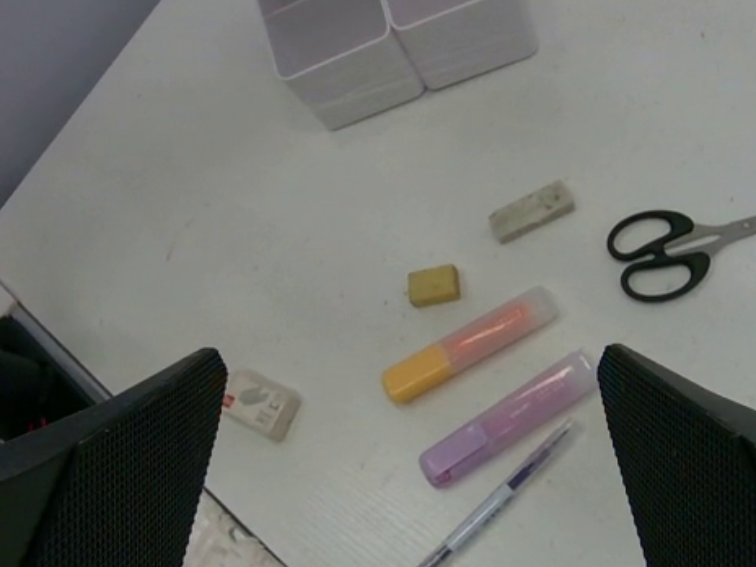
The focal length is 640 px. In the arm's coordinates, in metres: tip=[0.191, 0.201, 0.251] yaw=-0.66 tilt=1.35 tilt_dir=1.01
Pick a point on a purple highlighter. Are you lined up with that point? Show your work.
Purple highlighter: at (543, 398)
Going straight down, the gripper lands at: (590, 480)
Error right in the picture ≈ -0.020 m
Error up in the picture ≈ 0.045 m
Picture right, in the arm's axes = (cos(yaw), sin(yaw)) = (cos(-0.66), sin(-0.66)) = (0.790, -0.613)
Picture up, in the arm's axes = (-sin(yaw), cos(yaw)) = (0.613, 0.790)
Move = error right · picture right + error up · picture up = -0.020 · (0.790, -0.613) + 0.045 · (0.613, 0.790) = (0.012, 0.048) m
Goal = tip + move = (0.191, 0.201) + (0.012, 0.048) = (0.203, 0.249) m
Distance to move = √(0.012² + 0.048²) = 0.049 m
Lined up (within 0.02 m)? 0.049 ≥ 0.02, so no
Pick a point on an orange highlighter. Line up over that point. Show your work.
Orange highlighter: at (525, 313)
Going straight down, the gripper lands at: (590, 480)
Error right in the picture ≈ -0.027 m
Error up in the picture ≈ 0.098 m
Picture right, in the arm's axes = (cos(yaw), sin(yaw)) = (cos(-0.66), sin(-0.66)) = (0.790, -0.613)
Picture up, in the arm's axes = (-sin(yaw), cos(yaw)) = (0.613, 0.790)
Move = error right · picture right + error up · picture up = -0.027 · (0.790, -0.613) + 0.098 · (0.613, 0.790) = (0.039, 0.094) m
Goal = tip + move = (0.191, 0.201) + (0.039, 0.094) = (0.230, 0.295) m
Distance to move = √(0.039² + 0.094²) = 0.102 m
Lined up before the move (within 0.02 m)? 0.102 ≥ 0.02, so no
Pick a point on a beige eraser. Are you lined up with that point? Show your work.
Beige eraser: at (430, 285)
Going straight down, the gripper lands at: (590, 480)
Error right in the picture ≈ -0.087 m
Error up in the picture ≈ 0.126 m
Picture right, in the arm's axes = (cos(yaw), sin(yaw)) = (cos(-0.66), sin(-0.66)) = (0.790, -0.613)
Picture up, in the arm's axes = (-sin(yaw), cos(yaw)) = (0.613, 0.790)
Move = error right · picture right + error up · picture up = -0.087 · (0.790, -0.613) + 0.126 · (0.613, 0.790) = (0.009, 0.153) m
Goal = tip + move = (0.191, 0.201) + (0.009, 0.153) = (0.200, 0.354) m
Distance to move = √(0.009² + 0.153²) = 0.153 m
Lined up (within 0.02 m)? 0.153 ≥ 0.02, so no
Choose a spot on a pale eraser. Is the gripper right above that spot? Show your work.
Pale eraser: at (551, 202)
Going straight down, the gripper lands at: (590, 480)
Error right in the picture ≈ -0.005 m
Error up in the picture ≈ 0.172 m
Picture right, in the arm's axes = (cos(yaw), sin(yaw)) = (cos(-0.66), sin(-0.66)) = (0.790, -0.613)
Picture up, in the arm's axes = (-sin(yaw), cos(yaw)) = (0.613, 0.790)
Move = error right · picture right + error up · picture up = -0.005 · (0.790, -0.613) + 0.172 · (0.613, 0.790) = (0.101, 0.139) m
Goal = tip + move = (0.191, 0.201) + (0.101, 0.139) = (0.292, 0.340) m
Distance to move = √(0.101² + 0.139²) = 0.172 m
Lined up (within 0.02 m)? 0.172 ≥ 0.02, so no
